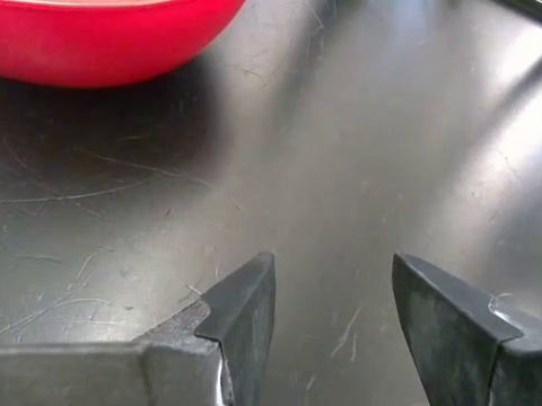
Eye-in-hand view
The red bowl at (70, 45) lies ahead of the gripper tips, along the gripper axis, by 4 in.
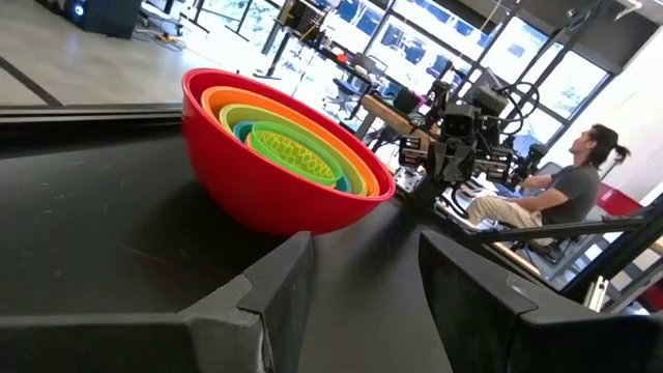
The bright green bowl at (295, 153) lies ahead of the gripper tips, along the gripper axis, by 13 in.
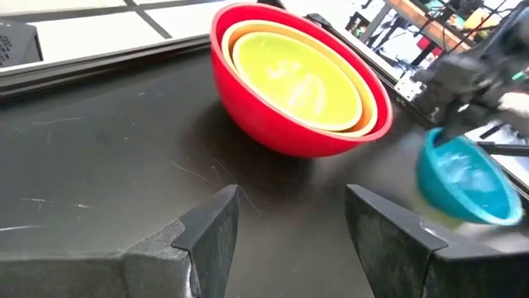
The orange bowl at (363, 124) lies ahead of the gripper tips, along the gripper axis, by 10 in.
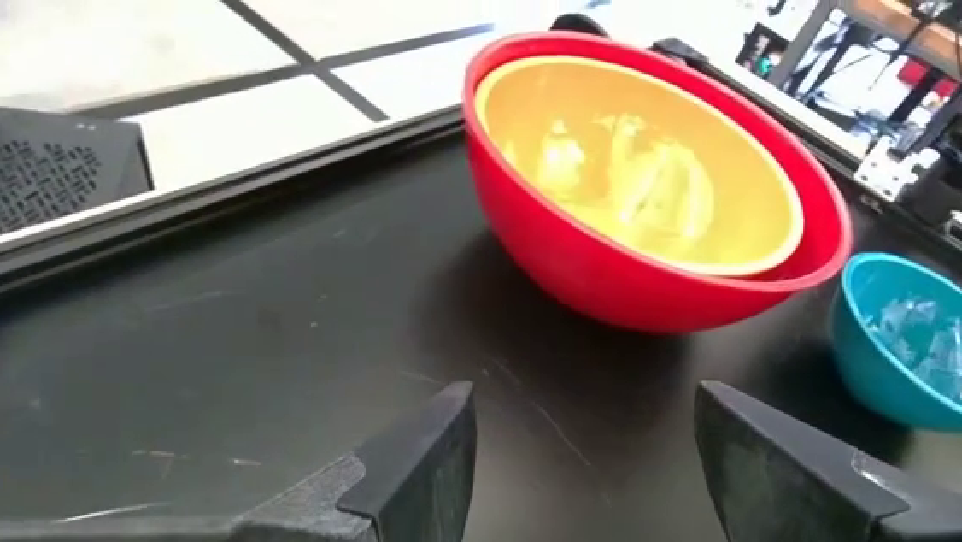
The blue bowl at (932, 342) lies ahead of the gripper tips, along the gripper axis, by 12 in.
